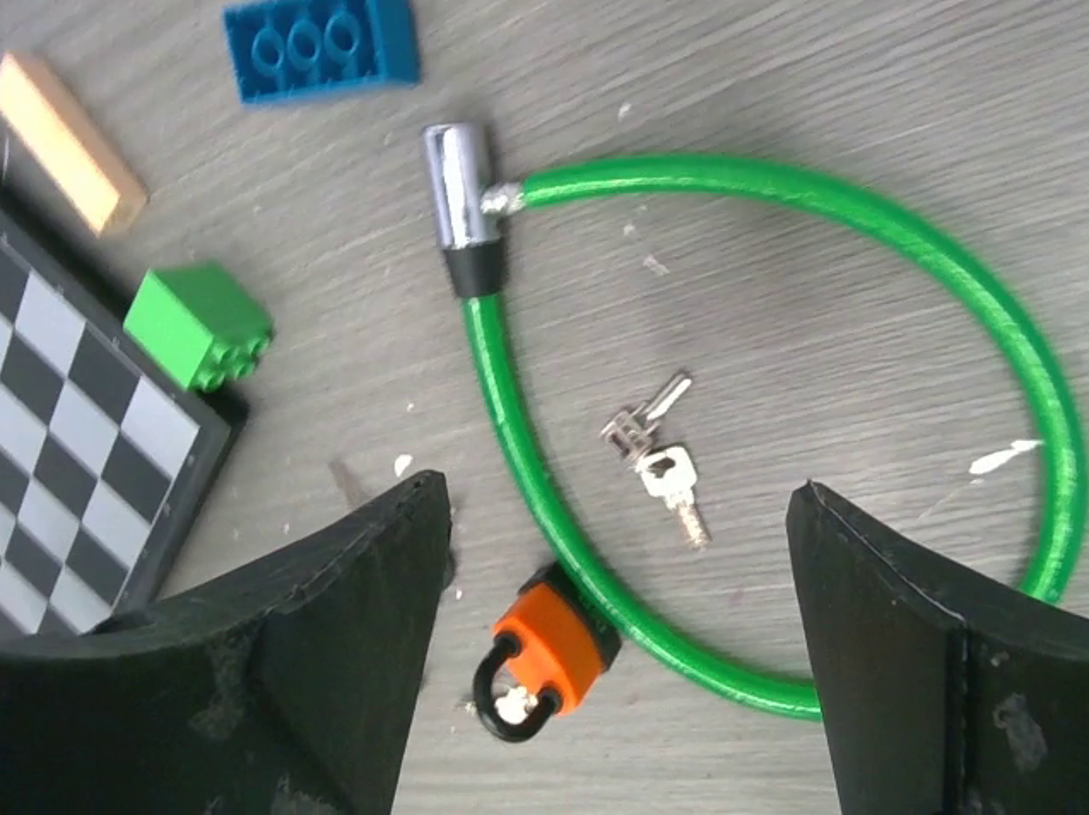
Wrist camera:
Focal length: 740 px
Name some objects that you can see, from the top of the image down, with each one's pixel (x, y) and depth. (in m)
green toy block: [195, 322], 0.287 m
small silver key: [629, 431], 0.269 m
small silver key: [669, 474], 0.269 m
orange padlock: [551, 641], 0.268 m

